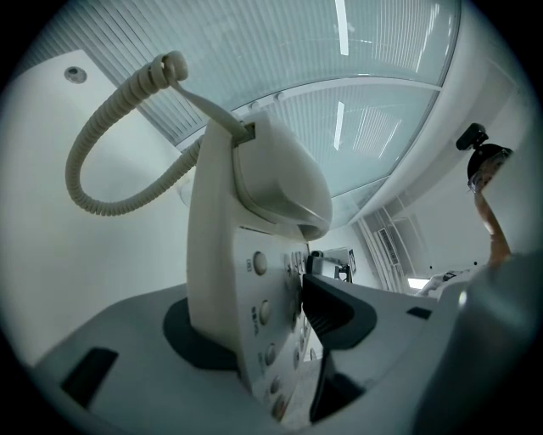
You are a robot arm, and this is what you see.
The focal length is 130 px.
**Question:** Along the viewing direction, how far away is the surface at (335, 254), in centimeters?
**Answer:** Approx. 23.5 centimeters.

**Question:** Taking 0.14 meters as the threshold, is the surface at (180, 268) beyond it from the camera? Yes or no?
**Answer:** Yes.

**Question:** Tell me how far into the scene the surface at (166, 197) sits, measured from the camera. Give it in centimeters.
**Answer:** Approx. 28.4 centimeters.

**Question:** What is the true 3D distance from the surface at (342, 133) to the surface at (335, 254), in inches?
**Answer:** Approx. 26.7 inches.

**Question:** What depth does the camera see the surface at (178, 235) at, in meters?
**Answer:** Approx. 0.289 meters.

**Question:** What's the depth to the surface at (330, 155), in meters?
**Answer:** Approx. 0.711 meters.

